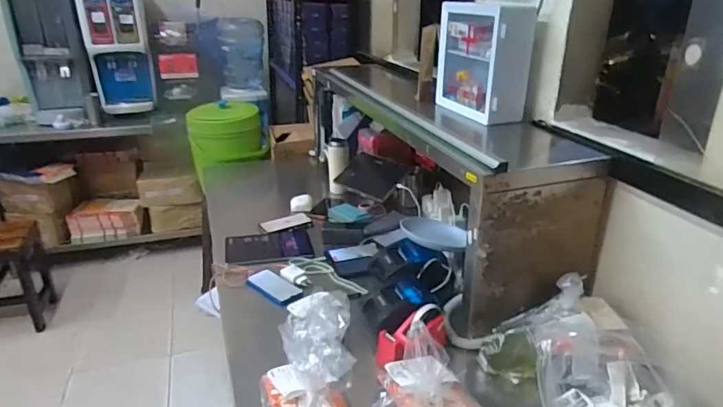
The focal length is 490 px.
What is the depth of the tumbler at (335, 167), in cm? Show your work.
Opposite edges: (336, 139), (339, 195)
Physical span across the line of sight ≈ 20.3 cm
Span in pixels = sqrt((339 - 336)^2 + (195 - 139)^2) = 56 px
Depth = focal length * physical span / span in pixels = 490 * 20.3 / 56 = 177.6 cm
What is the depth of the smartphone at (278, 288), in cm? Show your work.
Opposite edges: (252, 274), (295, 300)
Physical span across the line of sight ≈ 12.8 cm
Span in pixels = sqrt((295 - 252)^2 + (300 - 274)^2) = 50 px
Depth = focal length * physical span / span in pixels = 490 * 12.8 / 50 = 125.4 cm
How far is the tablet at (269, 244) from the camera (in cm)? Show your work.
Opposite edges: (225, 252), (311, 242)
Physical span across the line of sight ≈ 25.4 cm
Span in pixels = sqrt((311 - 225)^2 + (252 - 242)^2) = 87 px
Depth = focal length * physical span / span in pixels = 490 * 25.4 / 87 = 143.1 cm
